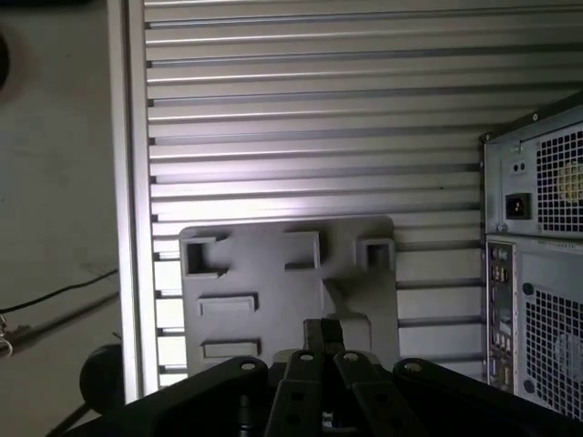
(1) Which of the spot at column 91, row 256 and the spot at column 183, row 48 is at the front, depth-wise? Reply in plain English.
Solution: It's the spot at column 183, row 48.
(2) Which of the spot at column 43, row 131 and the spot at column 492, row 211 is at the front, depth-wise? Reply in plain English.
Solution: It's the spot at column 492, row 211.
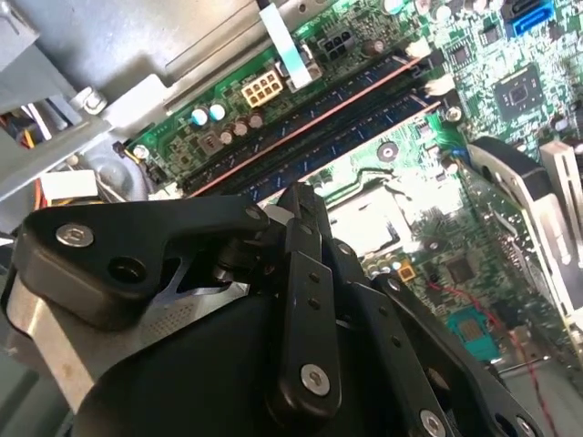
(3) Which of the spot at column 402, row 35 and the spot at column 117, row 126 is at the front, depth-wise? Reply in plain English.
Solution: It's the spot at column 402, row 35.
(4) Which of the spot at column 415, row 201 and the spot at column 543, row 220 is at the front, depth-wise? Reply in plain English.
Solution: It's the spot at column 543, row 220.
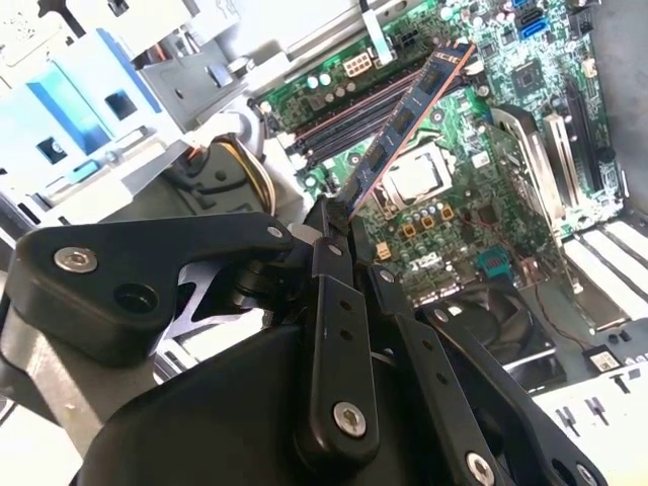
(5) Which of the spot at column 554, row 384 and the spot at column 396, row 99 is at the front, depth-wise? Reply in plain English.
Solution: It's the spot at column 554, row 384.
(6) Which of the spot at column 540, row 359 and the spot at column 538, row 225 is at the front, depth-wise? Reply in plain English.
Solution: It's the spot at column 540, row 359.
